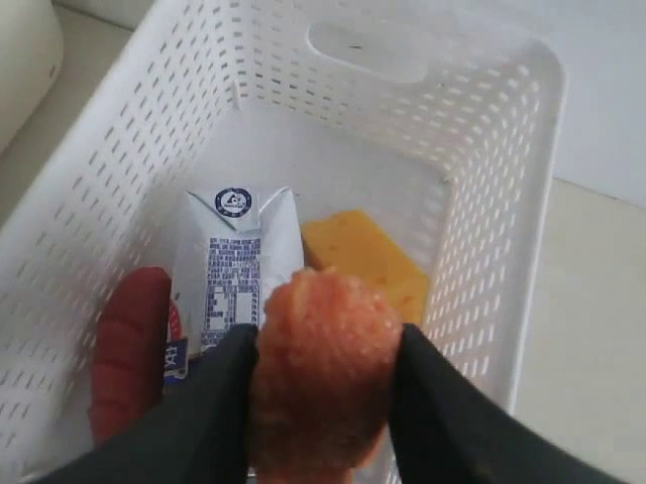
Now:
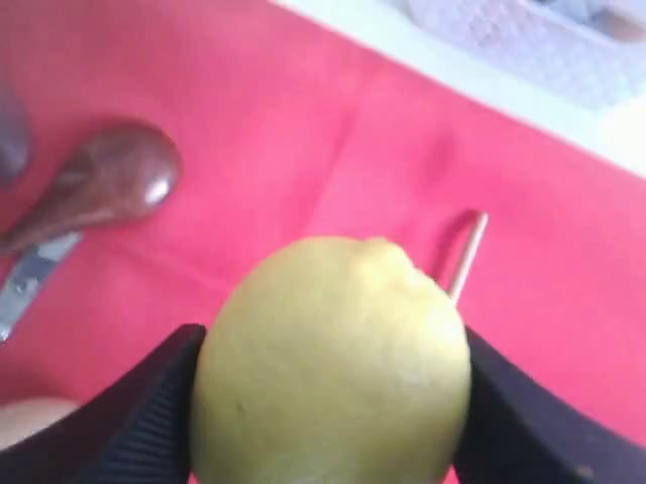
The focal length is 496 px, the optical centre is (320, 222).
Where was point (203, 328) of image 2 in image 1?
on the gripper
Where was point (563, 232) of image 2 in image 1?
out of view
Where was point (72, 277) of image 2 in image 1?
out of view
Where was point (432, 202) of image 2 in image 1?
out of view
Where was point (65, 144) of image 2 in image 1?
out of view
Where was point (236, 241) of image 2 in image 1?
out of view
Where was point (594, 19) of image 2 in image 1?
out of view
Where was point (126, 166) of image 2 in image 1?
out of view
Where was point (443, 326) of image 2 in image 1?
moved
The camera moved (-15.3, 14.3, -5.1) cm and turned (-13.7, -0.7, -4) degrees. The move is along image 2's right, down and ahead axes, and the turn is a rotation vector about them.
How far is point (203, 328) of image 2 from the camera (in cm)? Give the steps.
Match in image 1: it moves with the camera, so can't triangulate
Depth by eye ≈ 11.3 cm
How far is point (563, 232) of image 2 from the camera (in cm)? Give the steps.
Match in image 1: out of view, so can't triangulate
Depth by eye ≈ 24.2 cm
